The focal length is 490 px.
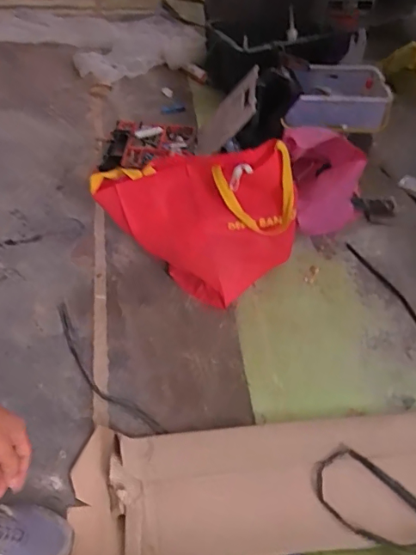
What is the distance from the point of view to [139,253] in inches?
55.10

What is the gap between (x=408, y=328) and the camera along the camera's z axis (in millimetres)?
1267

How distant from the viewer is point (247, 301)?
129.4 centimetres

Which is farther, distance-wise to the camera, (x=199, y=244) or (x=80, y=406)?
(x=199, y=244)

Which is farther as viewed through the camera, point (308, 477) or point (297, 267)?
point (297, 267)

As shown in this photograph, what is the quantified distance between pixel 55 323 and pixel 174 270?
337mm

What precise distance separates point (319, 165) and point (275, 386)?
2.327 ft

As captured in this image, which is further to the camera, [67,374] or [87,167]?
[87,167]

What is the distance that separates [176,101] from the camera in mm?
2058

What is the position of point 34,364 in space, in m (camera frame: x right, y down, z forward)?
(-0.407, 0.204, 1.134)

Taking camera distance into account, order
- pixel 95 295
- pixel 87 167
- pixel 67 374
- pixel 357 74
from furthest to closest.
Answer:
pixel 357 74 > pixel 87 167 > pixel 95 295 > pixel 67 374

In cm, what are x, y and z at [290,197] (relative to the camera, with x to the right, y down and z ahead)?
(20.5, -20.0, 120.8)

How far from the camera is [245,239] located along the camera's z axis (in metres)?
1.255

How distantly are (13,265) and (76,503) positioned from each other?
699 millimetres

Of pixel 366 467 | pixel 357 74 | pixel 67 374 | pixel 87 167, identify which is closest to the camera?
pixel 366 467

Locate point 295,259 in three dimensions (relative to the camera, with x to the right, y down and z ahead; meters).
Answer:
(0.246, -0.051, 1.381)

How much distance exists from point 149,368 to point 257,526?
40.0 centimetres

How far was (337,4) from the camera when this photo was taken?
2.115m

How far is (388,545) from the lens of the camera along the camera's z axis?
893mm

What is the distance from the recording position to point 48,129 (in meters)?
1.943

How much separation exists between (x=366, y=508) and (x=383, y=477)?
8.0 cm

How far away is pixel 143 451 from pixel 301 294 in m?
0.594

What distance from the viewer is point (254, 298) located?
4.288ft
